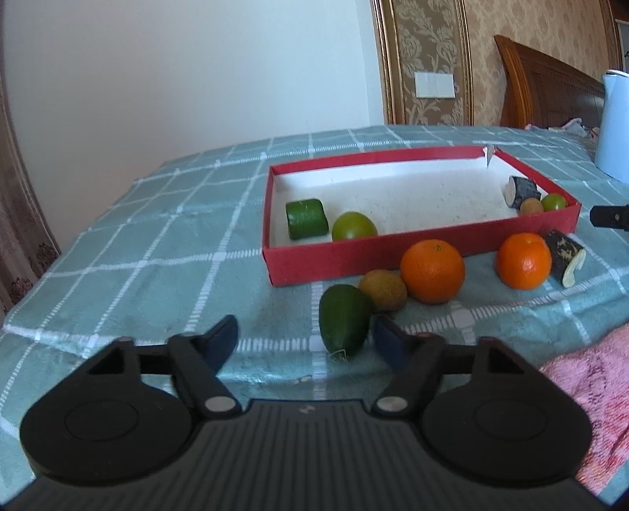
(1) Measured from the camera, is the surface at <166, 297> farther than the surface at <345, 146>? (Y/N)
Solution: N
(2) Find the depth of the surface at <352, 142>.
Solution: 0.533 m
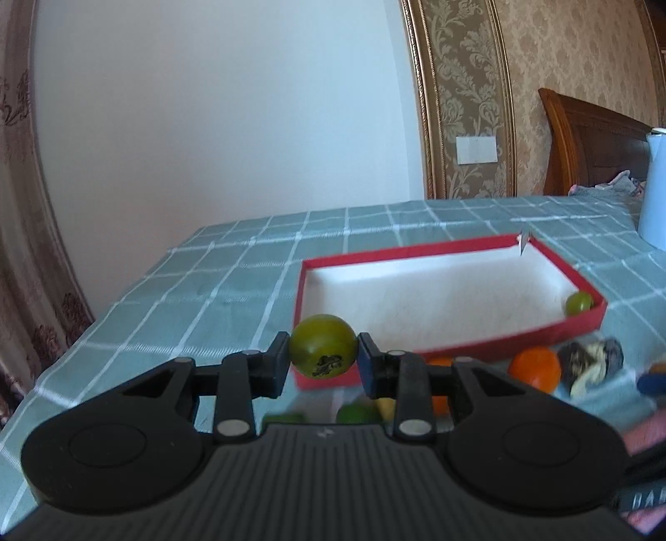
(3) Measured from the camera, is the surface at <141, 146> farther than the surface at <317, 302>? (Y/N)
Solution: Y
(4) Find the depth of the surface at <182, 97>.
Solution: 0.738 m
